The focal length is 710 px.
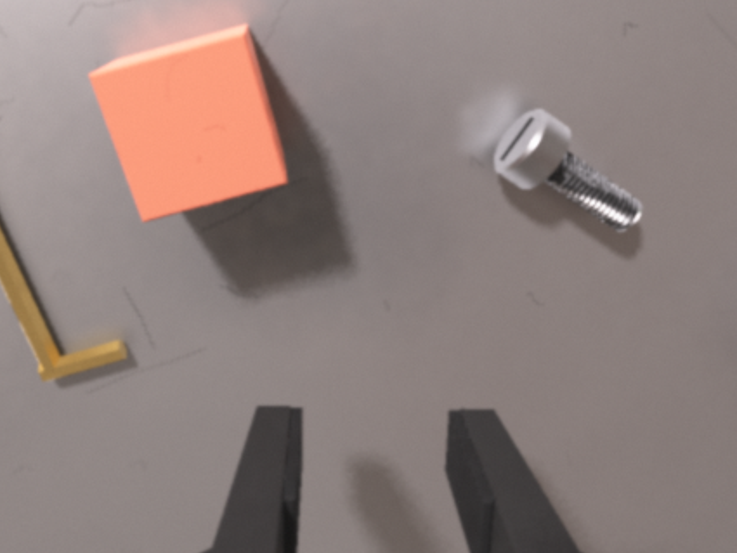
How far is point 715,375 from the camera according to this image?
0.18m

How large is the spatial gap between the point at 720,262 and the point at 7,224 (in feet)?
0.53

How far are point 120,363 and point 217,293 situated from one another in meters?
0.03

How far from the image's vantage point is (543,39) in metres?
0.15

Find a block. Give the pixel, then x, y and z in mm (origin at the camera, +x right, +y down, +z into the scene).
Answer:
(191,123), at (-30, -26, 116)

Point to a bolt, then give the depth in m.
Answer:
(548, 160), 0.140 m

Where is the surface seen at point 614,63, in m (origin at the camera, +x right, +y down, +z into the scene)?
(0.051, -0.045, 0.150)

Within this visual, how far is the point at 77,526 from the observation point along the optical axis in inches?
6.89

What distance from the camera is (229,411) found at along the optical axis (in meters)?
0.17

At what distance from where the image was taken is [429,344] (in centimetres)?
16.9

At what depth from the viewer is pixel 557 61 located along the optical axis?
14.8 cm

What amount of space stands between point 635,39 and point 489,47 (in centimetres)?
3.1

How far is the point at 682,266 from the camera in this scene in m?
0.17

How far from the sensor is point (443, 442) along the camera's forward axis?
0.593 ft

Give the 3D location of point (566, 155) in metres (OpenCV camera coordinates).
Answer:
(0.040, -0.025, 0.146)

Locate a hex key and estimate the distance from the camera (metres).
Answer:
(23, 295), 0.146 metres
